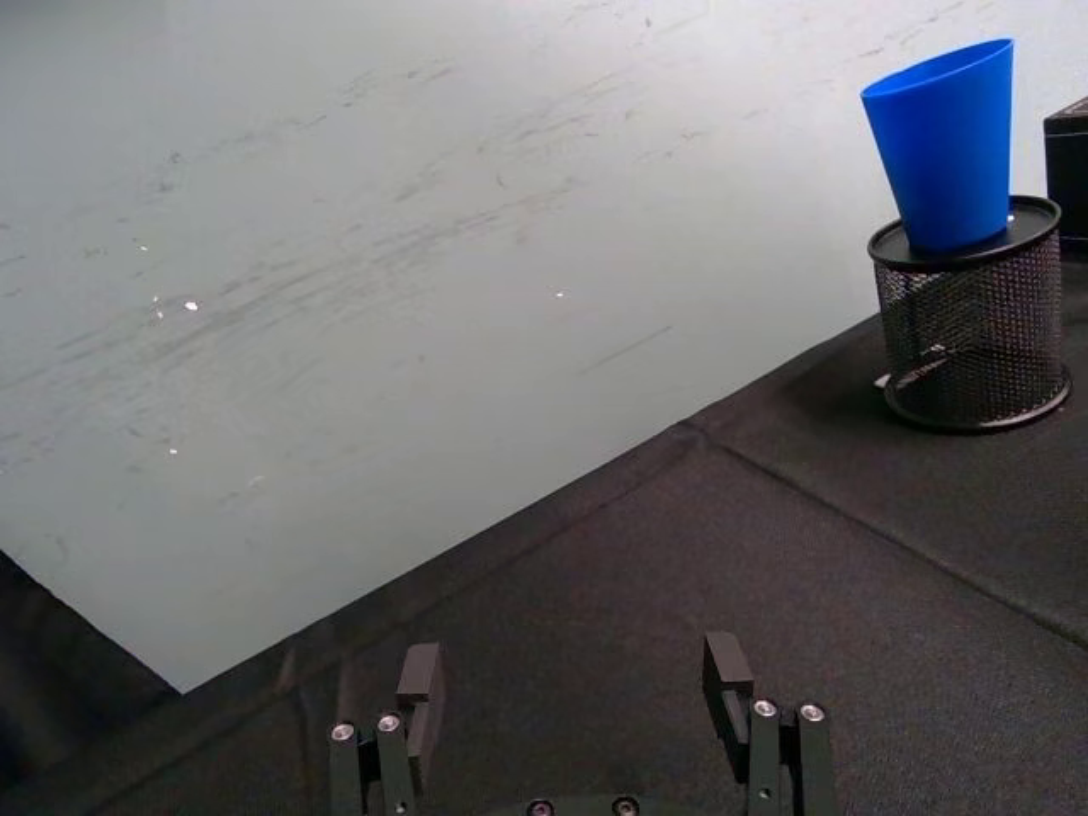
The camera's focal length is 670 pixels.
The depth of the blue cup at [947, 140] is 29.9 cm.
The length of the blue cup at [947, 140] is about 9.6 cm.
